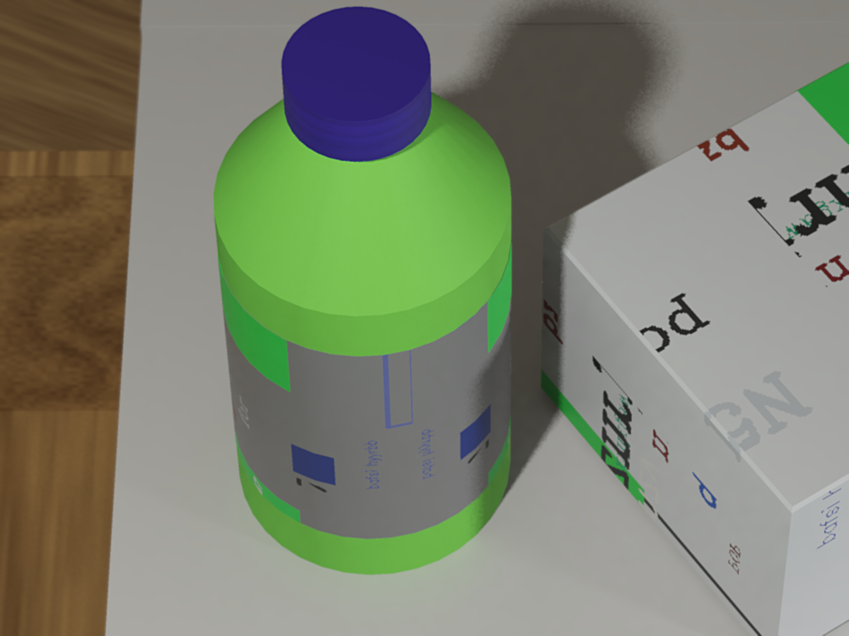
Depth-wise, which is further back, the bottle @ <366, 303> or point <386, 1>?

point <386, 1>

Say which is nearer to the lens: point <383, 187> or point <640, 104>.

point <383, 187>

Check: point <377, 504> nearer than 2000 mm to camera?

yes

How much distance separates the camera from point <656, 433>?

856 mm

